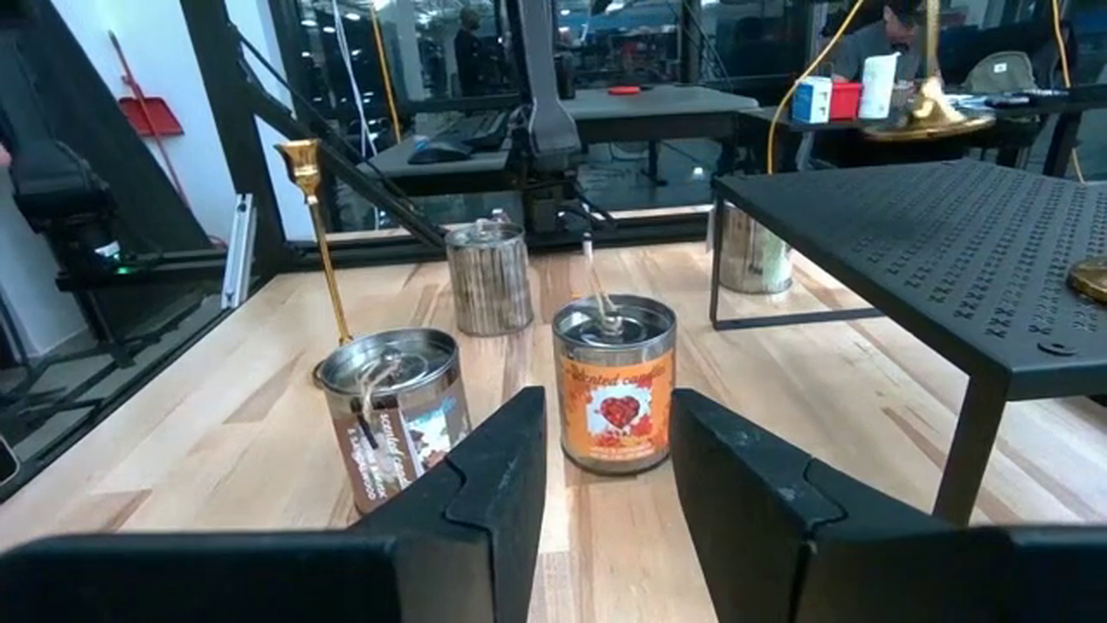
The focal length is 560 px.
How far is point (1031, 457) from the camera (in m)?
0.34
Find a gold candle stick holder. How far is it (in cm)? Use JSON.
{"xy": [298, 149], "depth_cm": 40.7}
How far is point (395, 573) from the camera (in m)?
0.04
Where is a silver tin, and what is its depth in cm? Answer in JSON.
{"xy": [398, 435], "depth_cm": 28.8}
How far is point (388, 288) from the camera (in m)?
0.69
